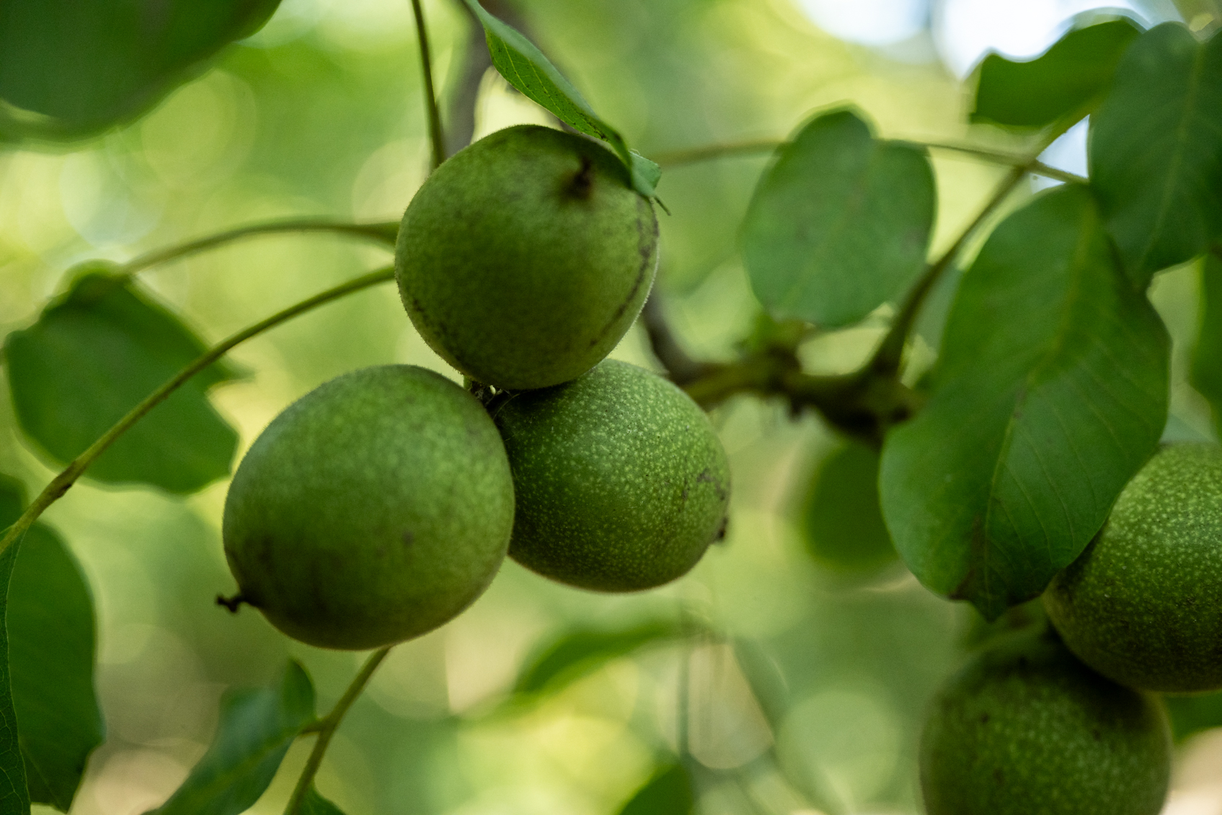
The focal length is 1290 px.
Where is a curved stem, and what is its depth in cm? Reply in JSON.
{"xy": [775, 143], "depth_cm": 27.9}
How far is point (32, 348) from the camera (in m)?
0.26
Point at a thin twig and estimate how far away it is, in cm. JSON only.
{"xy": [259, 230], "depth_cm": 26.1}
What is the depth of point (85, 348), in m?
0.27
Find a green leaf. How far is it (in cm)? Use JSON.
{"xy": [1026, 408], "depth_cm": 22.7}
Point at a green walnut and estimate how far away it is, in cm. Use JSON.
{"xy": [370, 510], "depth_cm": 18.1}
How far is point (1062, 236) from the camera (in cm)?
24.3
